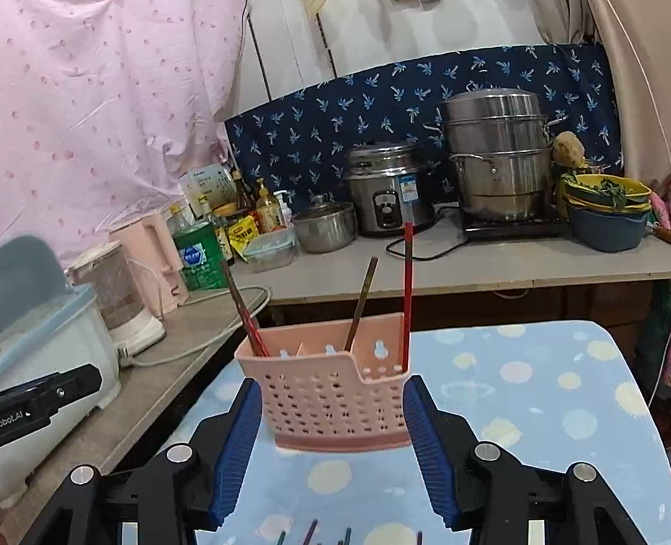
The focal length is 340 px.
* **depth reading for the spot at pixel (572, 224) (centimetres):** 69
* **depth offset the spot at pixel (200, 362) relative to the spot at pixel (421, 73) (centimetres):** -43
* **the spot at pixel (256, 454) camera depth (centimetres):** 40
